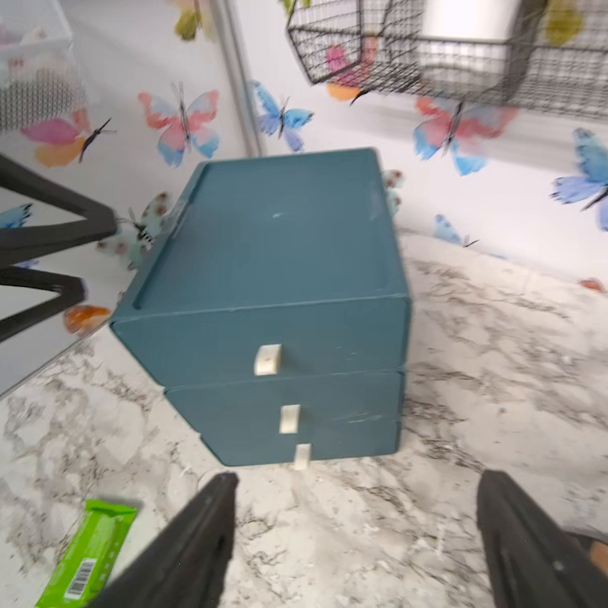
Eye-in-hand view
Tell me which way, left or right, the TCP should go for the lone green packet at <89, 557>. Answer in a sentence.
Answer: To bring the tool in line with the lone green packet at <89, 557>, nudge it left.
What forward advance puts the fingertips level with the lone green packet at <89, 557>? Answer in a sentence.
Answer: Along where the gripper points, the separation between its tips and the lone green packet at <89, 557> is 114 mm.
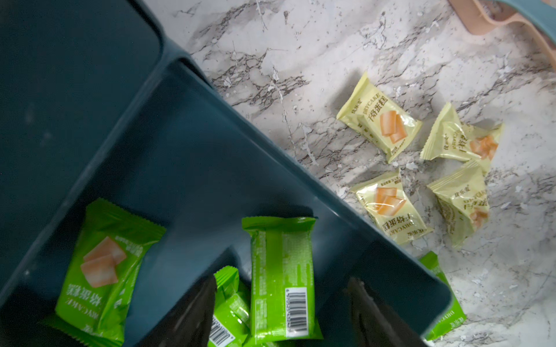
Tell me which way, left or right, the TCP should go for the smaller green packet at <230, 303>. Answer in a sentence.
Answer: To bring the tool in line with the smaller green packet at <230, 303>, nudge it left.
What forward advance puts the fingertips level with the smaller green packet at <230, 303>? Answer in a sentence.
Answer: Along where the gripper points, the separation between its tips and the smaller green packet at <230, 303> is 28 mm.
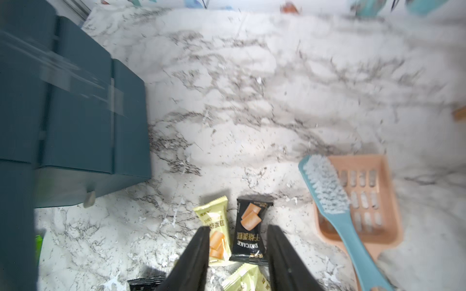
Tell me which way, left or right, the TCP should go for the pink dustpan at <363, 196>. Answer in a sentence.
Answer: To bring the tool in line with the pink dustpan at <363, 196>, nudge it right.
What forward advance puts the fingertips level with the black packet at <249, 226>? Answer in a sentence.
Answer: Along where the gripper points, the separation between its tips and the black packet at <249, 226> is 84 mm.
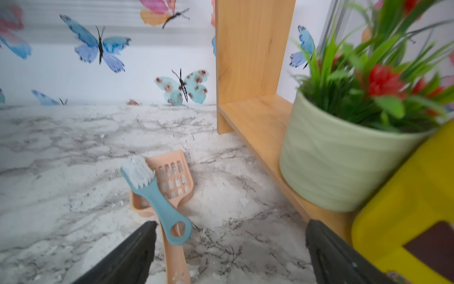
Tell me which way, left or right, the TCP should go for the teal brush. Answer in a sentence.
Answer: To bring the tool in line with the teal brush, nudge it left.
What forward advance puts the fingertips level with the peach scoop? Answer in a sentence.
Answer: Along where the gripper points, the separation between its tips and the peach scoop is 144 mm.
